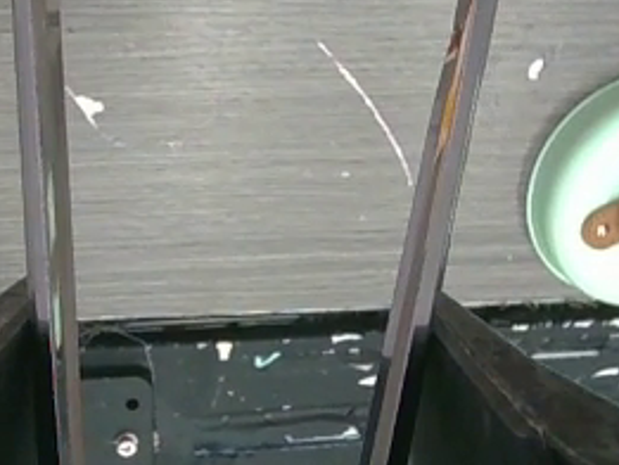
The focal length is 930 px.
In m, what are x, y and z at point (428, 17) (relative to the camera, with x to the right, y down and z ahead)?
(0.049, -0.089, 0.385)

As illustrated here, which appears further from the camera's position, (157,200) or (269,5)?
(157,200)

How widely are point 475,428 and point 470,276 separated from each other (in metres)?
0.346

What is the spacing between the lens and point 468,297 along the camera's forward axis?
0.449 metres

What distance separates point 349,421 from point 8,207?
0.643 ft

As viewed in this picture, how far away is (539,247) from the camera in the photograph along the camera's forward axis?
1.446ft

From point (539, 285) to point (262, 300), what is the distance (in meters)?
0.135

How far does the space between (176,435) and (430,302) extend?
335 millimetres

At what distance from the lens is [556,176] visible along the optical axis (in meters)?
0.412

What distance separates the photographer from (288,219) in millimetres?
411

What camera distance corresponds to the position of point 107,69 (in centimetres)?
36.5

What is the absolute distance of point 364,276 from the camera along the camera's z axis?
43.1cm

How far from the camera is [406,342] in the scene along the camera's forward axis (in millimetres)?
135

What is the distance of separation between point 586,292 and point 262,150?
0.165 metres

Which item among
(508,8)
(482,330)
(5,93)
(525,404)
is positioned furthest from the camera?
(508,8)

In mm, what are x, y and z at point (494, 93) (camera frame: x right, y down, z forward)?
(79, -60, 406)

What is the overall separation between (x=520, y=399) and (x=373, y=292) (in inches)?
13.40

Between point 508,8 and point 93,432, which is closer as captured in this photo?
point 508,8

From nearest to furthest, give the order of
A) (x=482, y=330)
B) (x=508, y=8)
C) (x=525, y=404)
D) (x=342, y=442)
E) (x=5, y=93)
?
(x=525, y=404) < (x=482, y=330) < (x=5, y=93) < (x=508, y=8) < (x=342, y=442)

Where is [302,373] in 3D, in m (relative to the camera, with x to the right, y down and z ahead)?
(-0.004, 0.067, 0.447)

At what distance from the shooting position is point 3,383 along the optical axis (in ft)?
0.349

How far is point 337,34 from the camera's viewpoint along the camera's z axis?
14.93 inches

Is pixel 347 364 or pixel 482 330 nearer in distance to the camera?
pixel 482 330
